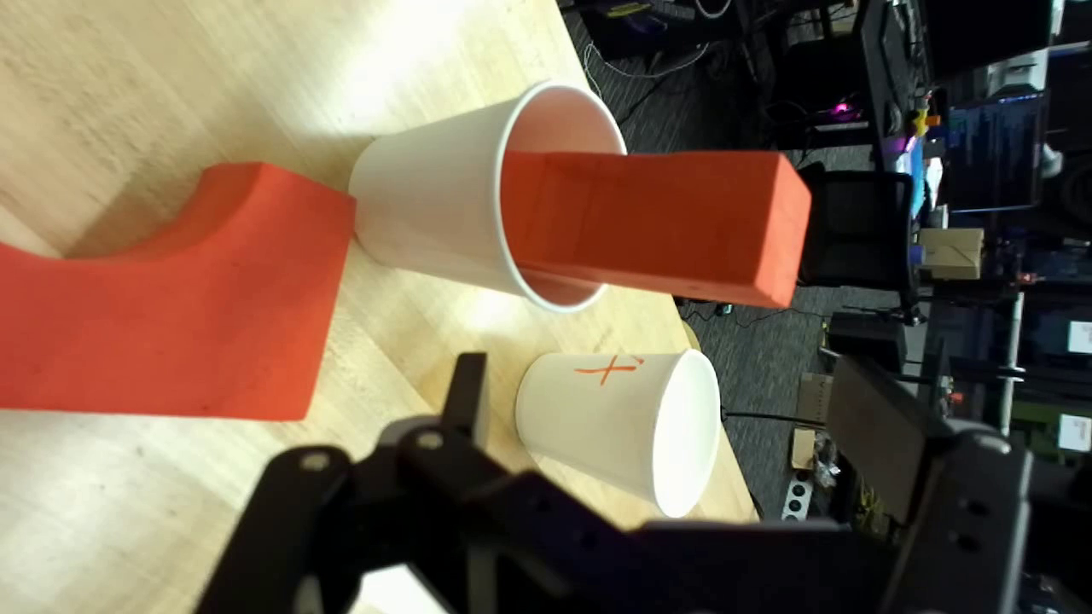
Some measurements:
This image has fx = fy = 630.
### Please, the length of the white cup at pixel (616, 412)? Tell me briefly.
Around 0.4 feet long.

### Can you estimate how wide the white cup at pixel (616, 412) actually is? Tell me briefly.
About 0.2 feet.

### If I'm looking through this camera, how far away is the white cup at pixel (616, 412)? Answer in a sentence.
Its depth is about 1.0 feet.

